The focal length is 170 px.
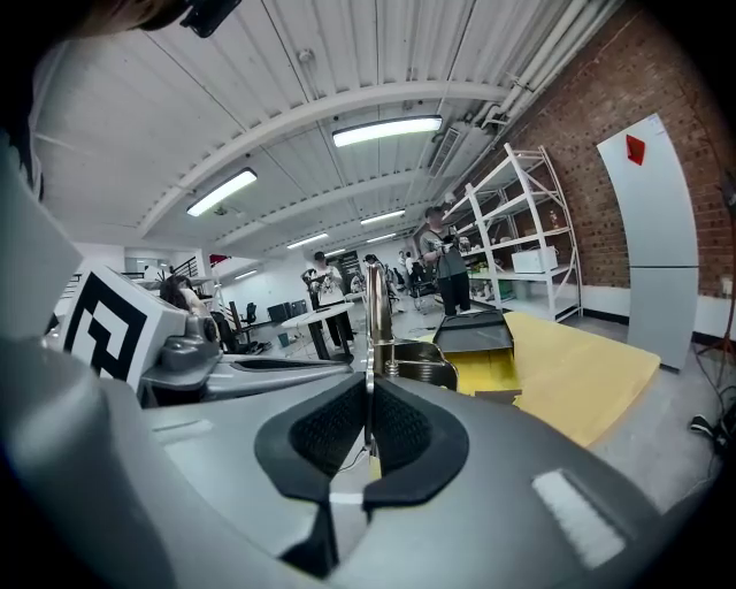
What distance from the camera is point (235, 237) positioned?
12929 mm

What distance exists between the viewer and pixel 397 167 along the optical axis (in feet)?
35.74

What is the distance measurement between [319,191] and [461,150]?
1009.4 cm

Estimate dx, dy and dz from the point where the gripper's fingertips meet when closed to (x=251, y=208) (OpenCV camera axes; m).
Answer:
(-8.220, -6.236, 10.767)

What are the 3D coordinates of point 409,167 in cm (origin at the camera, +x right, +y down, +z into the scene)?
(355.6, -932.8, 1110.8)

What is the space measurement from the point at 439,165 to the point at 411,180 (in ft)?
8.40

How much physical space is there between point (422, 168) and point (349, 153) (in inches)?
247.91

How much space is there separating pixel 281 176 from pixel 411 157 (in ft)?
28.26

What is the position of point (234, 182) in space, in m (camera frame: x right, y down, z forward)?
(-6.015, -5.155, 6.229)

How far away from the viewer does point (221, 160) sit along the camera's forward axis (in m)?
5.20

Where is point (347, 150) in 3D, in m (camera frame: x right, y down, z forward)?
(-0.822, -8.086, 8.251)

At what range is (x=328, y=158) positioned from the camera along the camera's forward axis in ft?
27.98

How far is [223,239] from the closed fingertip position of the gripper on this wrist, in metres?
18.55

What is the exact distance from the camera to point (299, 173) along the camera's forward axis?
910.4cm

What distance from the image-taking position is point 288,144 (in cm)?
662.3

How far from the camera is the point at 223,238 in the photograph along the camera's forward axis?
1290.7cm

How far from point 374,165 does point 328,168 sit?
3.15m

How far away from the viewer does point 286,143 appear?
6.54 metres

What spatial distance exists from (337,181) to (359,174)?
1.62 meters

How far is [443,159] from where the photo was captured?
9.20 m
